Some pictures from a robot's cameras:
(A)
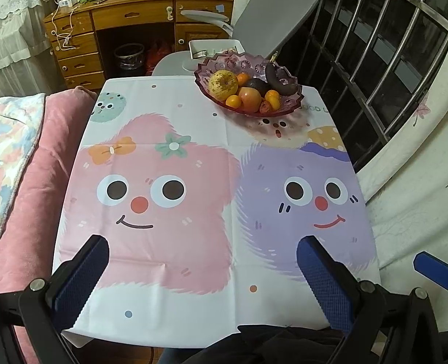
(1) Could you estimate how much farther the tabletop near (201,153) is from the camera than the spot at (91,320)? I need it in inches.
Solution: My estimate is 7.5 in.
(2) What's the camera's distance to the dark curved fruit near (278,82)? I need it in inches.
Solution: Looks like 21.5 in.
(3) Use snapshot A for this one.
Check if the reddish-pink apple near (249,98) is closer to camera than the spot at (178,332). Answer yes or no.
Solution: No
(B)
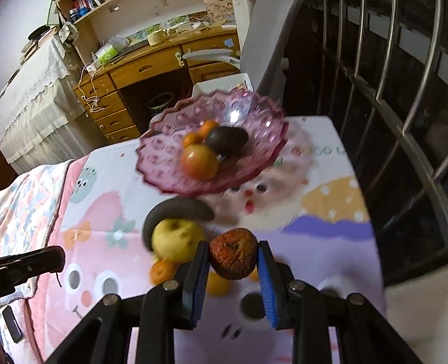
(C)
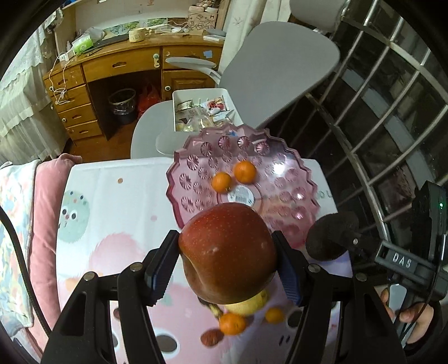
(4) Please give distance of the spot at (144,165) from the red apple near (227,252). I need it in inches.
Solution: The distance is about 12.6 in.
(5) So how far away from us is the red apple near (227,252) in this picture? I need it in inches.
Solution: It's 3.3 in away.
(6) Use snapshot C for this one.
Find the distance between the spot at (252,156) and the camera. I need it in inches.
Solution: Somewhere near 14.7 in.
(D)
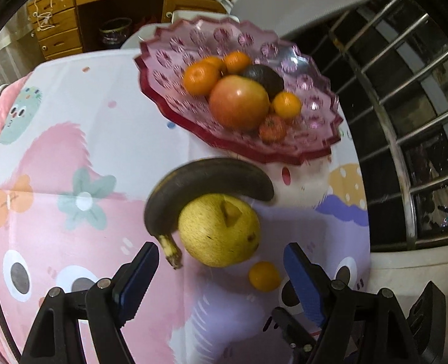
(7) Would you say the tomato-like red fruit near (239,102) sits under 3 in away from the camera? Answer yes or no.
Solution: No
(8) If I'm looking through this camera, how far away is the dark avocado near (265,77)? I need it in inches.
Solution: Maybe 8.6 in.
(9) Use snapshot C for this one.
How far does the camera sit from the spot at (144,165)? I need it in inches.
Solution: I'd estimate 13.5 in.
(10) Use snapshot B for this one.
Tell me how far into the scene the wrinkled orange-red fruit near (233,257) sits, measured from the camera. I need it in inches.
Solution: Around 4.1 in.
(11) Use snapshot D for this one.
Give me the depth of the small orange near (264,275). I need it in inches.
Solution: Somewhere near 6.8 in.
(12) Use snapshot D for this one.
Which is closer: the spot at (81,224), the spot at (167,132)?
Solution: Pretty sure it's the spot at (81,224).
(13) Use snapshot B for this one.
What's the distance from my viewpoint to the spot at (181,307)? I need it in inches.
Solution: That's 2.7 in.
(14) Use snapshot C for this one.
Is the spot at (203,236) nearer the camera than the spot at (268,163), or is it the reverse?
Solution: The spot at (203,236).
